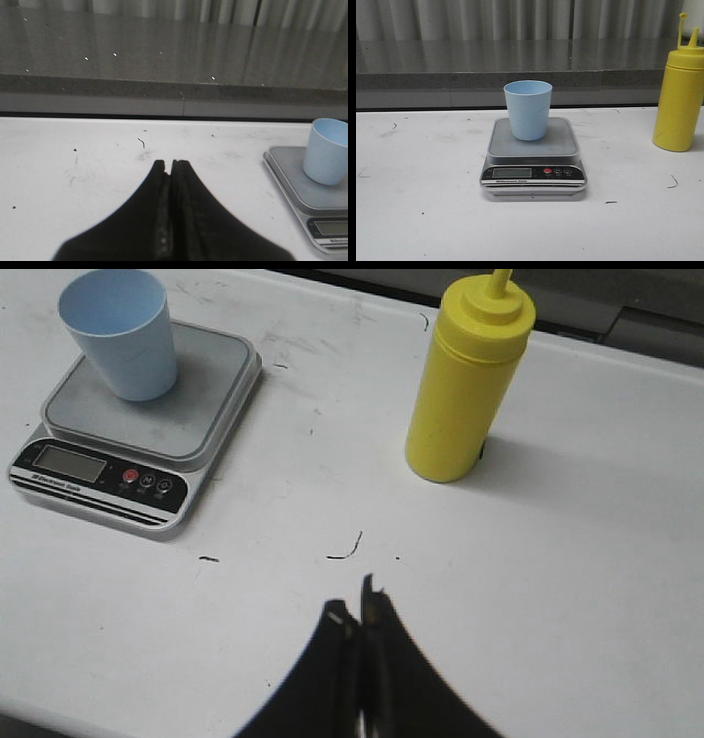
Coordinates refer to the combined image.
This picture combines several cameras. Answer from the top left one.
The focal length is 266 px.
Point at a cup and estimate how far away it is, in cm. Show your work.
Location: (325, 150)
Opposite edges: (325, 118), (325, 185)
Size in pixels = 185 − 118 = 67 px
Actual size ≈ 10.4 cm
Distance from the camera = focal length × actual size / size in pixels = 266 × 10.4 / 67 = 41.3 cm
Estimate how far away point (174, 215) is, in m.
0.099
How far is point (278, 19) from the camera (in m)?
1.185
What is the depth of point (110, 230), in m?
0.065
